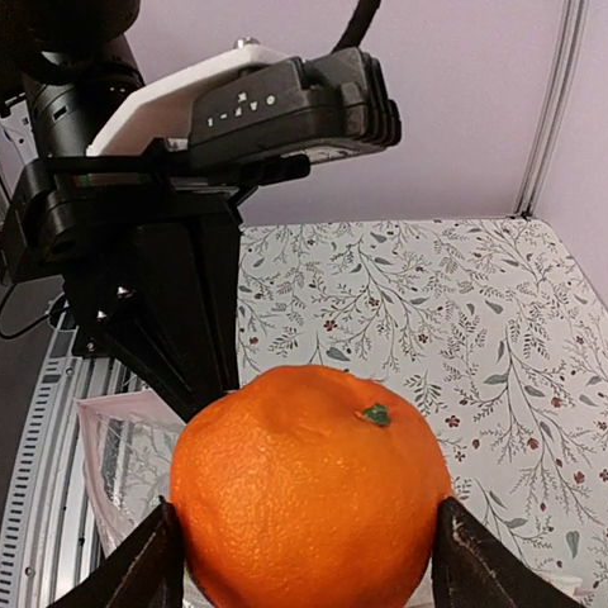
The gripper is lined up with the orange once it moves 0.0 inches to the right and 0.9 inches up.
